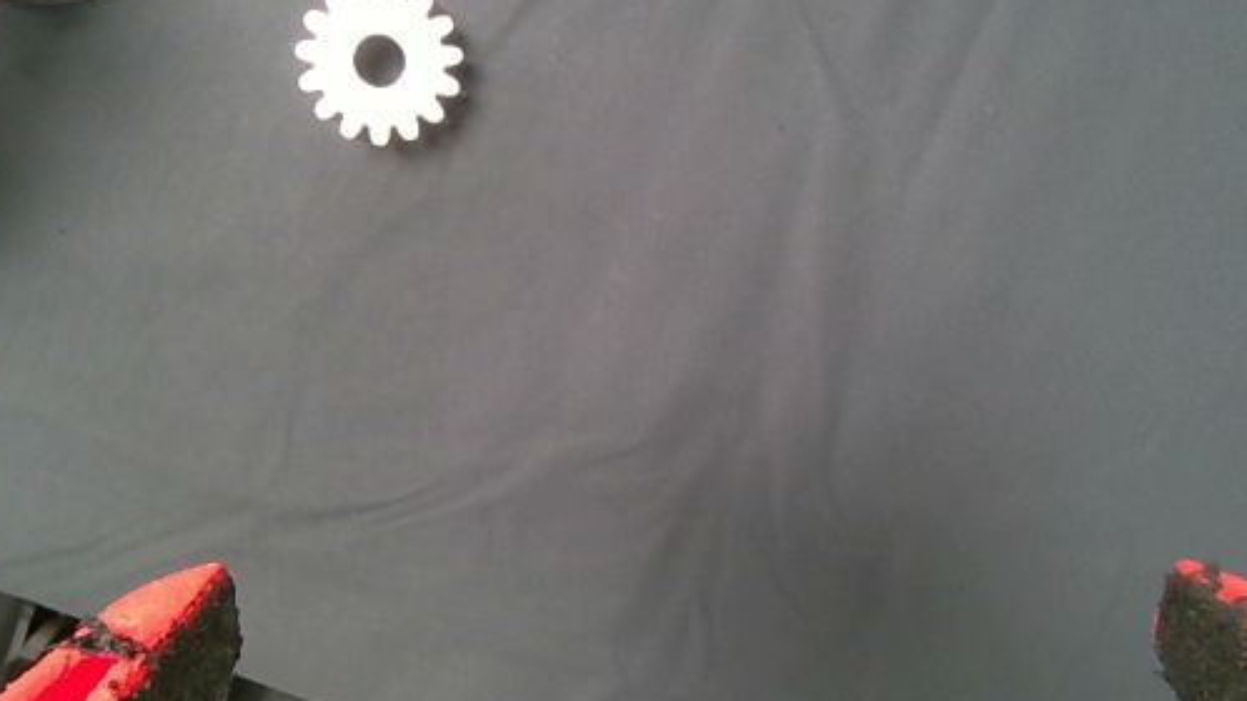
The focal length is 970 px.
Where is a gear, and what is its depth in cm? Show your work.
Location: (376, 56)
Edge pixels: (304, 60), (461, 60)
Apparent size = 461 - 304 = 157 px
True size ≈ 5.1 cm
Depth = focal length * true size / apparent size = 970 * 5.1 / 157 = 31.5 cm
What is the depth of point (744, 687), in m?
0.39
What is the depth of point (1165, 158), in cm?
35.9
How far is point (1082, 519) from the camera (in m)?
0.38
